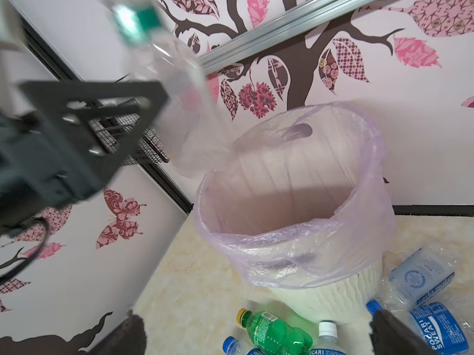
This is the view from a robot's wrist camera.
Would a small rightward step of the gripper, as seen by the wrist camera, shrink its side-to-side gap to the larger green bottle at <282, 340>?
yes
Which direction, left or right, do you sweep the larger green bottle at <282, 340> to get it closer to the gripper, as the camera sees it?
left
